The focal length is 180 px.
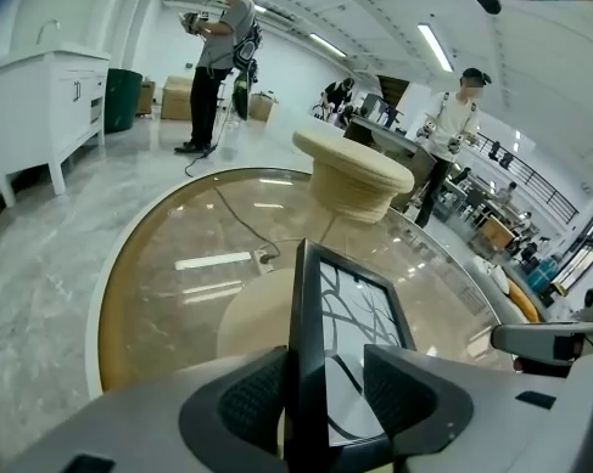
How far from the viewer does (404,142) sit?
4.001 feet

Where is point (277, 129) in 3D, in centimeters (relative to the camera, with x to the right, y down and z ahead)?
(-37.6, -189.2, 310.1)

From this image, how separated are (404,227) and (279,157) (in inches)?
81.19

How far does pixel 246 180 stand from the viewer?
332 millimetres

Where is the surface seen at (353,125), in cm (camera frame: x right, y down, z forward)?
(51.9, -108.9, 161.8)

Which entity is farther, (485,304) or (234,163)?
(234,163)

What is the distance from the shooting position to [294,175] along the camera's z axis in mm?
391

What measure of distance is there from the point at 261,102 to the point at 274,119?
7.052 feet

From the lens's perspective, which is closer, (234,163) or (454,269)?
(454,269)

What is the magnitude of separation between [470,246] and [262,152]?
13.665ft

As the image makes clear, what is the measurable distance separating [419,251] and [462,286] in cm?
13.9

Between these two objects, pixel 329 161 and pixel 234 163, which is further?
pixel 234 163

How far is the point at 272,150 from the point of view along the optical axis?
238.7 cm

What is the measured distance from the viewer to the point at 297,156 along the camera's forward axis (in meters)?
2.560

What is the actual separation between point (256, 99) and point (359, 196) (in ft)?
19.049

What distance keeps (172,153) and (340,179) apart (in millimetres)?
1731

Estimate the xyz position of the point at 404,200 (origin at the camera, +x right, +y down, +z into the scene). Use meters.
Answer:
(1.024, -0.377, 1.580)

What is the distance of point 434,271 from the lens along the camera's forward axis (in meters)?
0.374

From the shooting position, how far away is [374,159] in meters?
0.254

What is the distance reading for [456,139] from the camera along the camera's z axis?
3.790 feet

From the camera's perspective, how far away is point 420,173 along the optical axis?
1.366 meters

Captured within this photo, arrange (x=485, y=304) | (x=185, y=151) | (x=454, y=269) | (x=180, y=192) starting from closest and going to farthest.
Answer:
(x=180, y=192) → (x=485, y=304) → (x=454, y=269) → (x=185, y=151)

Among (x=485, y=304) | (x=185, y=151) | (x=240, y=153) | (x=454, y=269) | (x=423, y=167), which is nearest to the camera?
(x=485, y=304)
